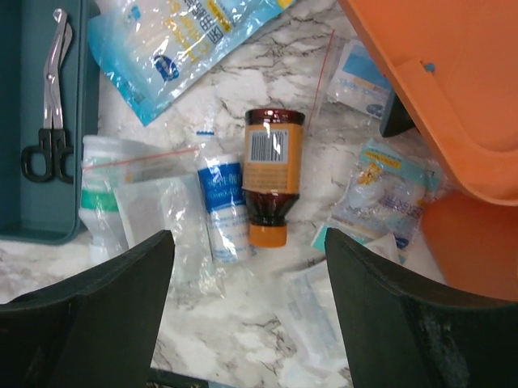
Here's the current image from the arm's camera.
If something were placed exactly halfway between the orange cap at pixel <263, 236> and the blue packet at pixel <154, 46>, would it appear to the right of the orange cap at pixel <263, 236>?
no
Does moving the teal tray at pixel <38, 212> to the image centre require increasing its x-coordinate?
yes
If one sentence says the blue packet at pixel <154, 46> is not left of centre and another says the blue packet at pixel <154, 46> is not right of centre, which sentence is correct, the first or the second?
the second
